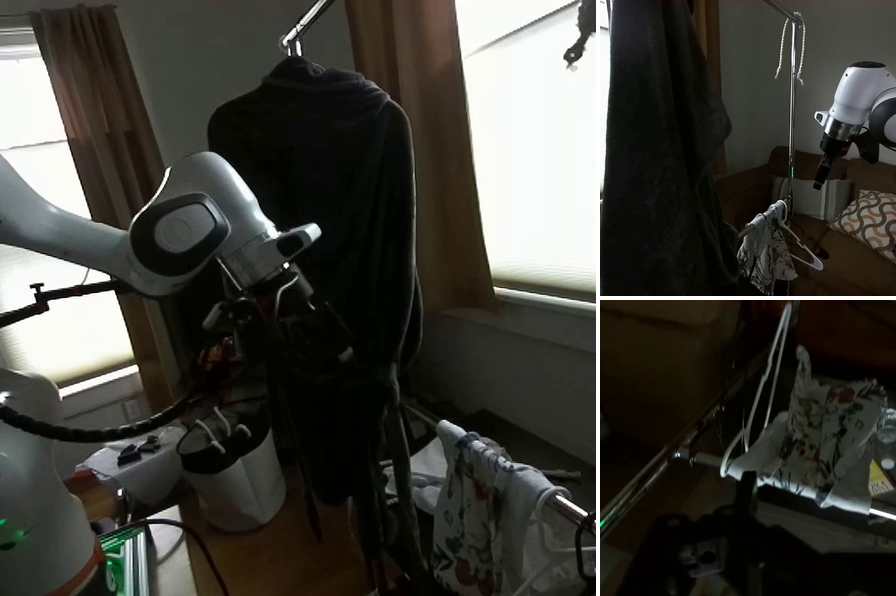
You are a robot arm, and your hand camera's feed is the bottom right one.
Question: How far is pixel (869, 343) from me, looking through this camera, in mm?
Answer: approximately 1036 millimetres

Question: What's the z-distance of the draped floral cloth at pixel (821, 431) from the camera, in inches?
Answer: approximately 19.8 inches

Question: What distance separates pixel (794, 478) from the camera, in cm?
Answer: approximately 44.2 centimetres

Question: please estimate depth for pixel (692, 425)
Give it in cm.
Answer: approximately 48.7 centimetres

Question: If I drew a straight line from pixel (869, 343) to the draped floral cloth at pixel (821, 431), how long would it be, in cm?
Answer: approximately 70.6 centimetres

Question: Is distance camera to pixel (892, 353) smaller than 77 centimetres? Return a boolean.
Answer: false

